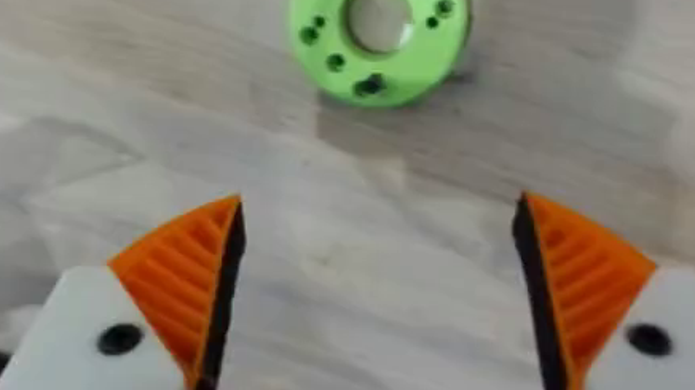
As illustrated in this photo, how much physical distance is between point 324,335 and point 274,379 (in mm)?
56

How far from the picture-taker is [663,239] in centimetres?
32.4

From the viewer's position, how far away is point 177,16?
327mm

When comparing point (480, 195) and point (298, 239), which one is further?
point (298, 239)

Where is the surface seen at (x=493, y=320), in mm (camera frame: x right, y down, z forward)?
(92, 79, 365)

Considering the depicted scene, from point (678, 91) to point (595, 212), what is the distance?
7.7cm

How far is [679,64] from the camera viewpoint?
0.287 m

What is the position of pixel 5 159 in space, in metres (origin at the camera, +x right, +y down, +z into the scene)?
(-0.221, -0.023, 0.385)

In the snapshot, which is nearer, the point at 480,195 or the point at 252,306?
the point at 480,195

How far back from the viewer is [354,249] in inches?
14.27

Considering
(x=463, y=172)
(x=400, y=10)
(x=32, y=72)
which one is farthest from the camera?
(x=32, y=72)

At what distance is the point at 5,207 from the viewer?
0.400m

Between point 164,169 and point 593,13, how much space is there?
0.852 ft

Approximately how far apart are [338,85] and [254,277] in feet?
0.491

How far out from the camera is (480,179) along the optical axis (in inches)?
12.97

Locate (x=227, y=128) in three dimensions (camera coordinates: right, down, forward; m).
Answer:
(-0.071, -0.040, 0.346)

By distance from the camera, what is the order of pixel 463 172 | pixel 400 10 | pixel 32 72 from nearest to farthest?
1. pixel 400 10
2. pixel 463 172
3. pixel 32 72

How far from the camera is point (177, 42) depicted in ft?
1.090

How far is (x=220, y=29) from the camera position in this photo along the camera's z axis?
32.5 cm

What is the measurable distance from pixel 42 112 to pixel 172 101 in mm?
88

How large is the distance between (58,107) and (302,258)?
17.6cm

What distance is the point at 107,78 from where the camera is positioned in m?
0.349
